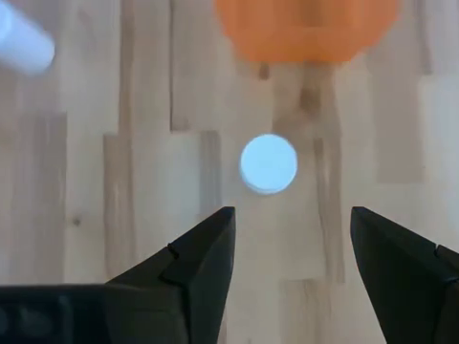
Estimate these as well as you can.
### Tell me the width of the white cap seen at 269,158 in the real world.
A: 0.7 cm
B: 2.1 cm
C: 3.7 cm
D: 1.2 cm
C: 3.7 cm

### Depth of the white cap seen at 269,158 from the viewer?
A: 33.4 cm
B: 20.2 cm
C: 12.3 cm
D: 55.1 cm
B: 20.2 cm

